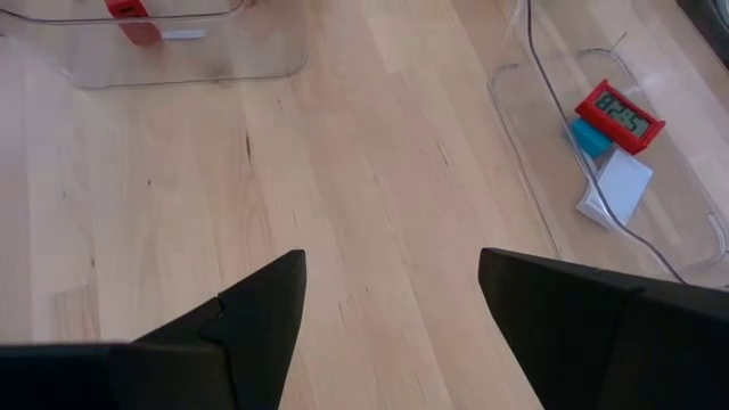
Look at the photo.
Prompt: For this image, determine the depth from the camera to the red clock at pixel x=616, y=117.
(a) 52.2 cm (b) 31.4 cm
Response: b

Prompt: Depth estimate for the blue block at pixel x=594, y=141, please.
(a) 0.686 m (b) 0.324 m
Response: b

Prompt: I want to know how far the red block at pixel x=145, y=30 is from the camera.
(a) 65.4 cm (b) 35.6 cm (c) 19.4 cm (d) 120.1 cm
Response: b

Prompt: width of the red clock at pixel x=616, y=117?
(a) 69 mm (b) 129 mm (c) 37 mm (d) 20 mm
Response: c

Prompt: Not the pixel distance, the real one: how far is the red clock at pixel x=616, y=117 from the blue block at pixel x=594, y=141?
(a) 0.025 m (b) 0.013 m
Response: a

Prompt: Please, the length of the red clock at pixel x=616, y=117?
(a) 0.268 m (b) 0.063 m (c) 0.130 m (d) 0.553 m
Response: b

